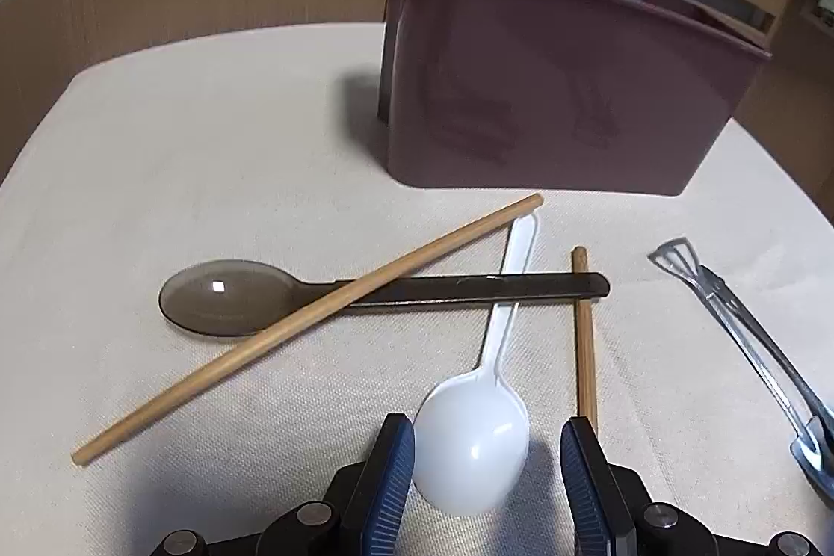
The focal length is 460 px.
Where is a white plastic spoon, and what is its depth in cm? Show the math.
Position in the image: (472, 423)
Edges: (420, 408), (526, 410)
Apparent size = sqrt((526 - 420)^2 + (410 - 408)^2) = 106 px
Actual size ≈ 3.2 cm
Distance = focal length * actual size / apparent size = 460 * 3.2 / 106 = 13.9 cm
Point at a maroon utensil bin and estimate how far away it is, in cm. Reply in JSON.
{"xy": [521, 79], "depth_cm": 16.8}
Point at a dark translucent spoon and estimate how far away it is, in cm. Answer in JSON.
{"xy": [219, 298], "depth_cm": 13.4}
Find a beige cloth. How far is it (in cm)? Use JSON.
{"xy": [173, 157], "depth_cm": 18.2}
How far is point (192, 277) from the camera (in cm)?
13.4
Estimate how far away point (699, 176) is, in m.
0.280
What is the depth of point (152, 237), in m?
0.152
